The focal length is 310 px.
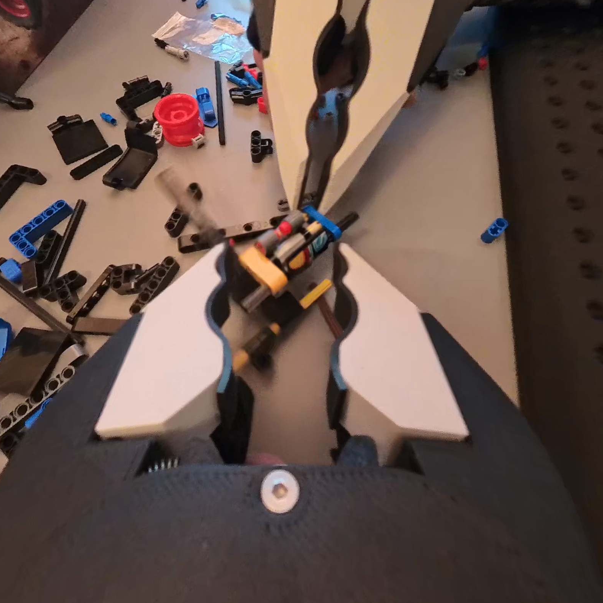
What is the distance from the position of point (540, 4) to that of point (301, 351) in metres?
0.33

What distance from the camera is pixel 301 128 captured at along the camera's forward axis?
127 mm

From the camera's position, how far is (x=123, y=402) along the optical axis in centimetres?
6.7

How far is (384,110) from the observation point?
5.01 inches

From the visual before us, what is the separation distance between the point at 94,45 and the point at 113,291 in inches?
10.03

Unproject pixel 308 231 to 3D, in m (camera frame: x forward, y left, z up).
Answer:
(0.135, -0.003, 0.032)

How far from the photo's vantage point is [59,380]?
14.9cm

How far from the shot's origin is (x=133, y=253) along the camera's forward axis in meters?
0.18

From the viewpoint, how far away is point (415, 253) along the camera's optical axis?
18.8cm

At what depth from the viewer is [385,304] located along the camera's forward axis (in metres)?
0.10

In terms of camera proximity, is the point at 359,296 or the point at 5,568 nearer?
the point at 5,568

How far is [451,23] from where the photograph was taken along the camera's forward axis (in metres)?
0.12

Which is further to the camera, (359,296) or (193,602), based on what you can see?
(359,296)

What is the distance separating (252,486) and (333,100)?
0.851 feet

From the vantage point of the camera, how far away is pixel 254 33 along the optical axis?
0.14 m

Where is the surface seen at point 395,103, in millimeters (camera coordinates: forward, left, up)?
(127, -40, 85)

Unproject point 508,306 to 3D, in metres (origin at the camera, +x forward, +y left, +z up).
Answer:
(0.178, -0.114, -0.001)

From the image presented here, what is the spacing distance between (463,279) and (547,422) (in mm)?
76

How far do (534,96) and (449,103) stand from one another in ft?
0.17

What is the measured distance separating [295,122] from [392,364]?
0.348 ft
